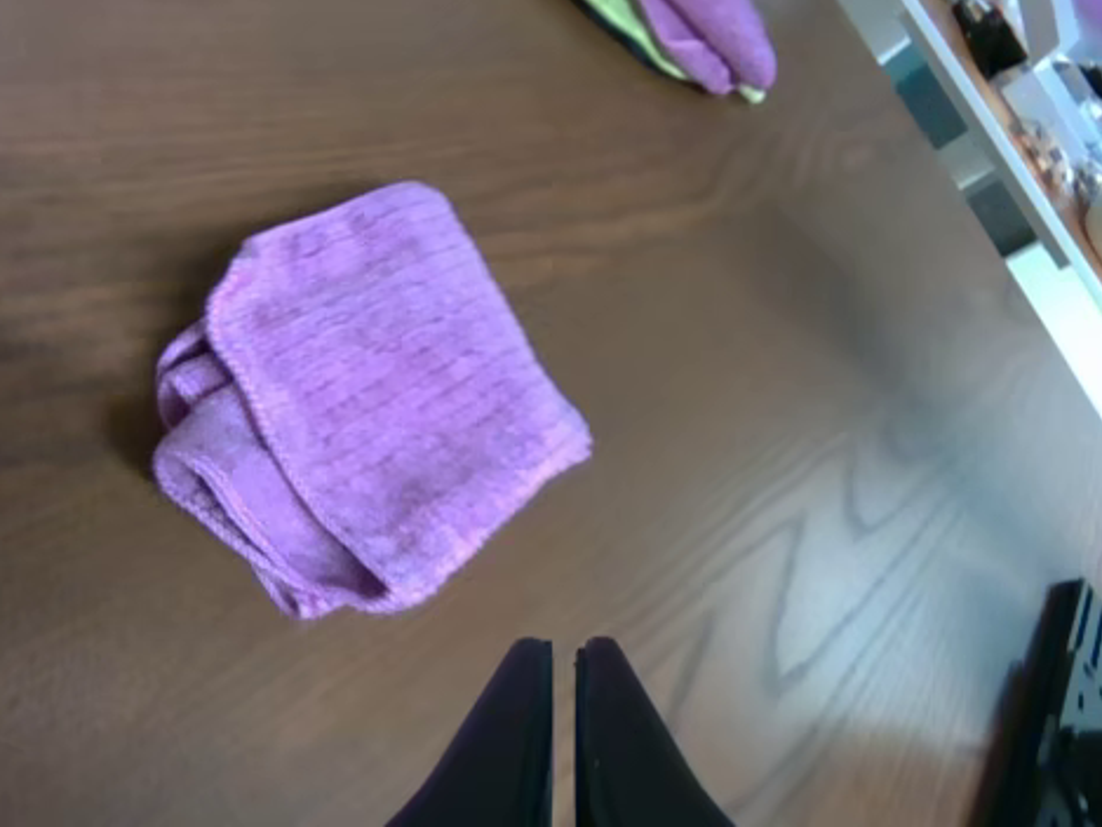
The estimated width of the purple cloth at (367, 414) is 12.9 centimetres.
